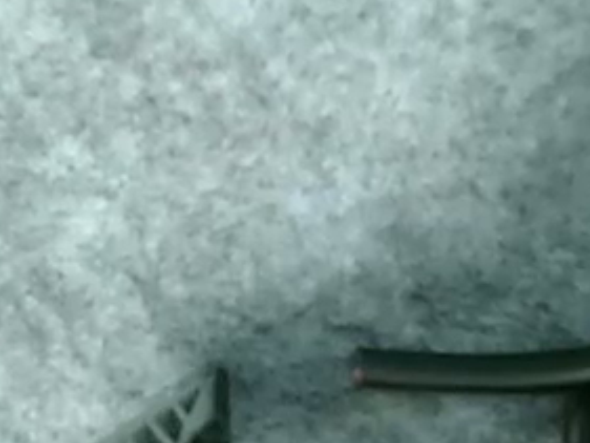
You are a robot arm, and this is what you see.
Query: Give me the depth of point x=87, y=135. Report lengths in centimeters.
Result: That's 14.3 centimeters.
Query: I'd like to know the distance between point x=57, y=36 and point x=584, y=148. Report lengths in centimeters.
Result: Roughly 7.9 centimeters.
Query: What is the distance between point x=536, y=61 and point x=366, y=173, measured point to point? Report lengths in centimeters.
Result: Around 3.0 centimeters.
Query: Could you figure out which of point x=536, y=61 and point x=439, y=393 is farther away?
Result: I think point x=439, y=393.
